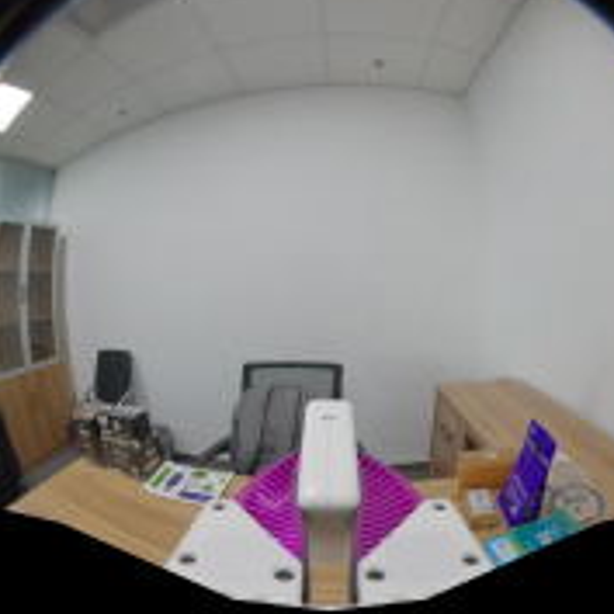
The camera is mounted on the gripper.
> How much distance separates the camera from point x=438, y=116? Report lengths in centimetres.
154.0 cm from the camera.
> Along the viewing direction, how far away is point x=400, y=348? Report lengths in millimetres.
Looks like 1619 mm.
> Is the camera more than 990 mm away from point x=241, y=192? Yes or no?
Yes.
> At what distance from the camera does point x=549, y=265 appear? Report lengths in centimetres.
Maybe 96.6 cm.
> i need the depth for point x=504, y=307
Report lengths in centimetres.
I'd say 137.9 cm.
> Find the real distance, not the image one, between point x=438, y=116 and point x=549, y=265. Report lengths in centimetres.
It comes to 122.5 cm.
